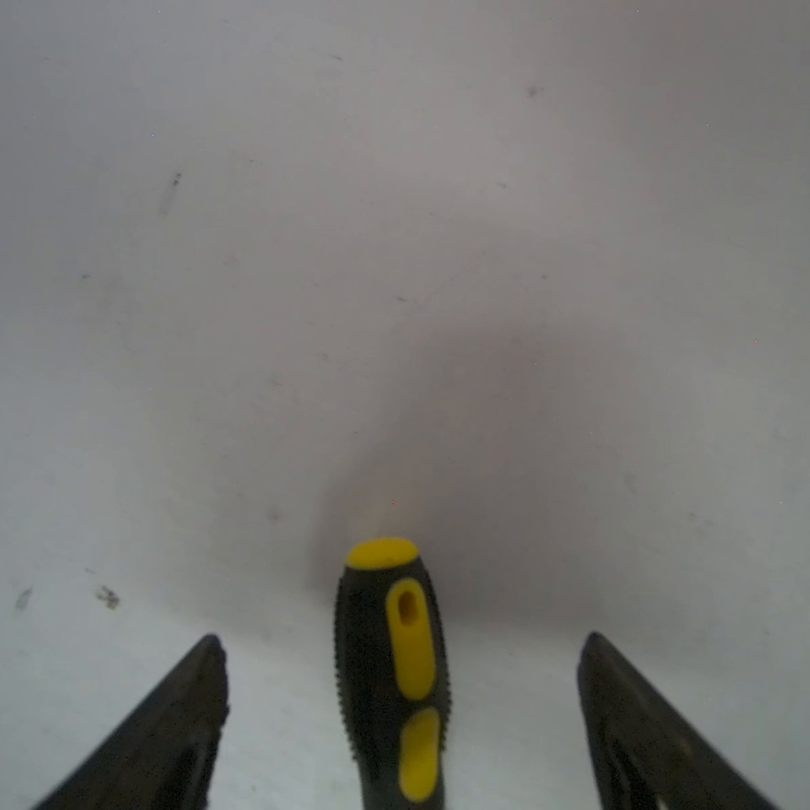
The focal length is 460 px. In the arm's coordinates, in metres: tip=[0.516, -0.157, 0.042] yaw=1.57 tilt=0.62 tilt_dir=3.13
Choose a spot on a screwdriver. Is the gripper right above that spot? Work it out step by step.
Screwdriver: at (389, 648)
Where the gripper would land: (393, 645)
Offset right in the picture ≈ -0.001 m
Offset up in the picture ≈ -0.001 m
Picture right, in the arm's axes = (cos(yaw), sin(yaw)) = (cos(1.57), sin(1.57)) = (0.001, 1.000)
Picture up, in the arm's axes = (-sin(yaw), cos(yaw)) = (-1.000, 0.001)
Move = offset right · picture right + offset up · picture up = -0.001 · (0.001, 1.000) + (-0.001) · (-1.000, 0.001) = (0.001, -0.001) m
New position = tip + move = (0.516, -0.157) + (0.001, -0.001) = (0.517, -0.158) m
Distance to move = √(0.001² + (-0.001)²) = 0.001 m
Lined up (within 0.02 m)? 0.001 < 0.02, so yes
